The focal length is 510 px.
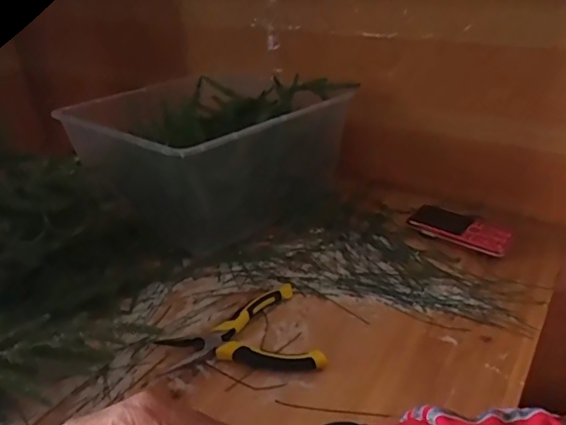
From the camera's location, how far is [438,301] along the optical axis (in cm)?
51.5

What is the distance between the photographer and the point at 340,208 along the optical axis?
0.68m

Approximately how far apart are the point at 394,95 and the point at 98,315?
52.9 cm

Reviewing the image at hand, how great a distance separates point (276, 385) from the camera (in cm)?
43.2

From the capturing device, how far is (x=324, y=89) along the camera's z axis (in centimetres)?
70.3

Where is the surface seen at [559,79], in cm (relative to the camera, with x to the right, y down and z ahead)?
(36.7, -17.7, 67.3)

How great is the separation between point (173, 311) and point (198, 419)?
243 mm

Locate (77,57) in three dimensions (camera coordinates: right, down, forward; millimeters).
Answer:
(-430, -323, 1061)

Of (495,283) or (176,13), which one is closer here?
(495,283)

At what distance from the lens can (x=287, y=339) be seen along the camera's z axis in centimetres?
47.9

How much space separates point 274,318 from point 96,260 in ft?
0.78

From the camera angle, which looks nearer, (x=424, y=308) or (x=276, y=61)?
(x=424, y=308)

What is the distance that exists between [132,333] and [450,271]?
13.39 inches

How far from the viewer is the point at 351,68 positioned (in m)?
0.81

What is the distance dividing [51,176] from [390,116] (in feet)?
1.70

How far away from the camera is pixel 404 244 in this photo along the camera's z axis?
23.95 inches

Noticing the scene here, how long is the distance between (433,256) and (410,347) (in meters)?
0.15

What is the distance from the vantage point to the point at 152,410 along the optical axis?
0.908 feet

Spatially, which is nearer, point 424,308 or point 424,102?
point 424,308

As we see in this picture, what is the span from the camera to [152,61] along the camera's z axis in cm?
97.1

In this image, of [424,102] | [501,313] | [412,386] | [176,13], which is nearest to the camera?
[412,386]

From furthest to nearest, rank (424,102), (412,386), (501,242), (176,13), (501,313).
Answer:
1. (176,13)
2. (424,102)
3. (501,242)
4. (501,313)
5. (412,386)

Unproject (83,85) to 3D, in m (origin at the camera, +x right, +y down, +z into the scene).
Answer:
(-0.427, -0.272, 1.088)
